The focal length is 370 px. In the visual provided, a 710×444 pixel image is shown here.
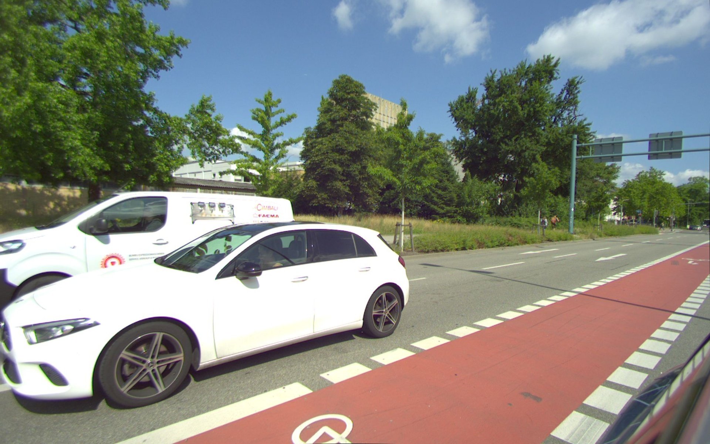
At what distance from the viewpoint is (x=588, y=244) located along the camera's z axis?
2274cm

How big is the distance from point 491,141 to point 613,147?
48.9 feet

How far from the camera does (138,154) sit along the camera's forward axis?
1605 centimetres

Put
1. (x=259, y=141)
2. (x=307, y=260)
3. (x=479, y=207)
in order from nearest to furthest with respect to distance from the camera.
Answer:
(x=307, y=260), (x=259, y=141), (x=479, y=207)

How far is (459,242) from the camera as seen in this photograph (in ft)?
54.7

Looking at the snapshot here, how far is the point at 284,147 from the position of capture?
2252cm

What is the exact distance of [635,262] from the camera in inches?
541

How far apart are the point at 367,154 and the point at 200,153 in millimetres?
11775

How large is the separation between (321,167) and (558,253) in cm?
1814

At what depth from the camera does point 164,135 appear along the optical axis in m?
16.9

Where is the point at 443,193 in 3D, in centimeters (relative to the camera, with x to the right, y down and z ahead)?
(889, -223, 3507)

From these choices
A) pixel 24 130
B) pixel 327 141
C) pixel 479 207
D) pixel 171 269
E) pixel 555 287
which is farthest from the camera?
pixel 479 207

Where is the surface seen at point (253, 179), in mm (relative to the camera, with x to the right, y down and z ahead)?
(-5686, -2186, 21656)

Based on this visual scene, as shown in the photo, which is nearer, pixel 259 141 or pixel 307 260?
pixel 307 260

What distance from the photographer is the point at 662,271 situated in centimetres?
1147

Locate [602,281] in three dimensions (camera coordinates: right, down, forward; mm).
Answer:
(6434, 1547, 9348)

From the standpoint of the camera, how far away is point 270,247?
4214mm

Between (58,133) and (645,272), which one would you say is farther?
(58,133)

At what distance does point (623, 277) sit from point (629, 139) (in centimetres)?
2169

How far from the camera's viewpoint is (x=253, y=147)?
2157 centimetres

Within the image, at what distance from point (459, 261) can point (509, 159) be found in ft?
96.3

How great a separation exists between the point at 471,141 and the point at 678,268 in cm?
3046

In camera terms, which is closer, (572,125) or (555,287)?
(555,287)
